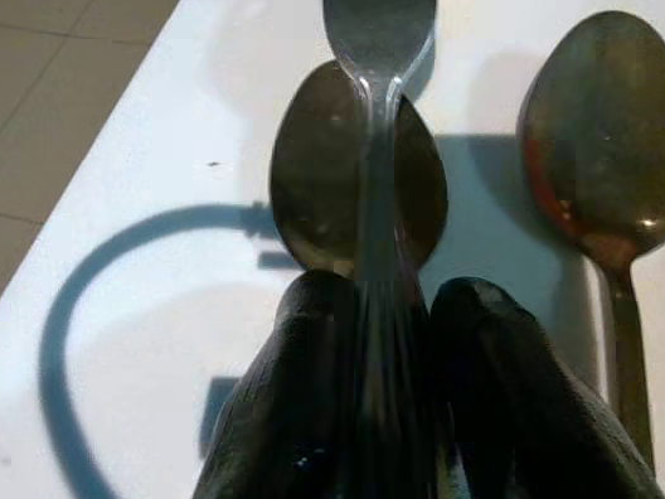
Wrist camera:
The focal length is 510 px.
Point (379, 144) is how far from point (119, 391), in mm? Answer: 83
Which one's further back, point (383, 218) or point (174, 117)? Answer: point (174, 117)
Need depth of point (567, 82) from the camera. I need it in mm. Answer: 126
